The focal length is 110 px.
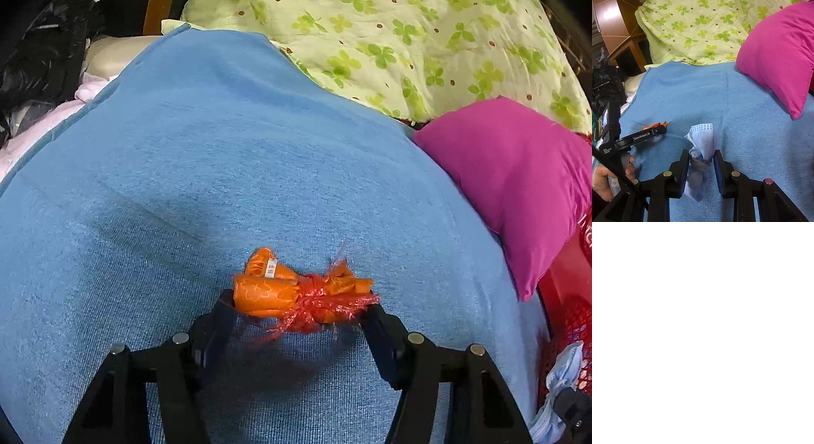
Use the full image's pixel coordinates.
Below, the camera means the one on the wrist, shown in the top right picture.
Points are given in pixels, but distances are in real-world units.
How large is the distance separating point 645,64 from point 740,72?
0.85 metres

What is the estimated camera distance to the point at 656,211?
36mm

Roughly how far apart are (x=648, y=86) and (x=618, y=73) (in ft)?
1.53

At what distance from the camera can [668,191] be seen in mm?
58

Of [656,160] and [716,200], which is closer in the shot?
[716,200]

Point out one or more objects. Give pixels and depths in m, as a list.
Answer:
- mask (703, 151): 0.112 m
- pink pillow (782, 49): 0.181 m

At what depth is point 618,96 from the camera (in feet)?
1.92

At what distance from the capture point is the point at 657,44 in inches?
33.10

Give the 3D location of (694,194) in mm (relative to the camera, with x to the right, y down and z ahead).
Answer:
(-9, 93, 100)

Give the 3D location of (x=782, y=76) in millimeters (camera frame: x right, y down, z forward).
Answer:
(180, -83, 200)

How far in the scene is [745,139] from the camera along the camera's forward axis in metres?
0.20

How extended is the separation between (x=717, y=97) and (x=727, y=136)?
14.0 centimetres

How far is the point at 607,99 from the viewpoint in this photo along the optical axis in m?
0.51

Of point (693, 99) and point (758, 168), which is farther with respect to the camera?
point (693, 99)

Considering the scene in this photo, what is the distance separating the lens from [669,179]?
0.221 feet

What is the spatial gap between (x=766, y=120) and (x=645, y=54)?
1091mm

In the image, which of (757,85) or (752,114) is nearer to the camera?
(752,114)

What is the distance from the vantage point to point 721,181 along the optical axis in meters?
0.07
